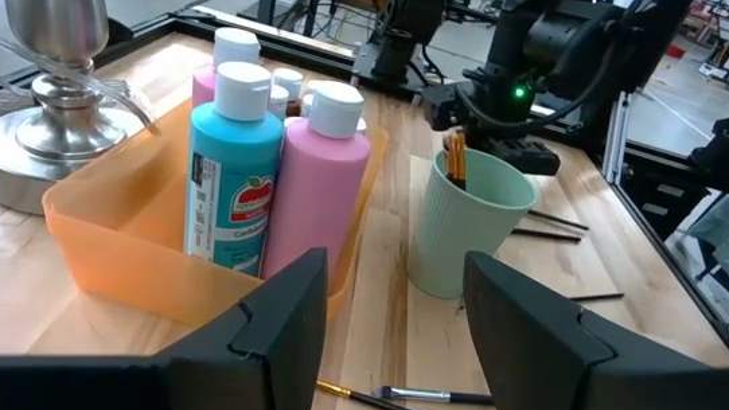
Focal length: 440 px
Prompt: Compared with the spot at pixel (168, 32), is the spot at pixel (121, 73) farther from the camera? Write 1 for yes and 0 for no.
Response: 0

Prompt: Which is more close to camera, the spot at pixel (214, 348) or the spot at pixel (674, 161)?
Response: The spot at pixel (214, 348) is closer.

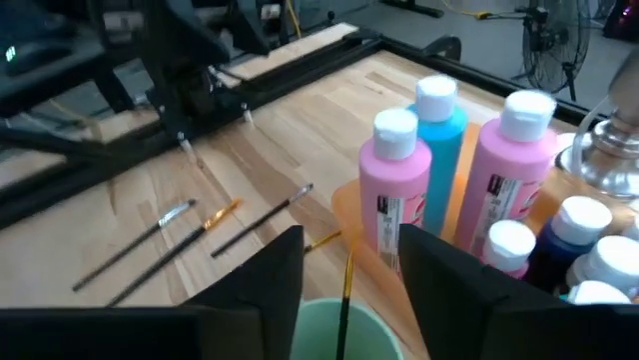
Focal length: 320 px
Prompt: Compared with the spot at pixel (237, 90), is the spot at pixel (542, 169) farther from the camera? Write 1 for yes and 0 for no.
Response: 0

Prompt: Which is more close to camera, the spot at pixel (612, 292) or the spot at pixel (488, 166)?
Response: The spot at pixel (612, 292) is closer.

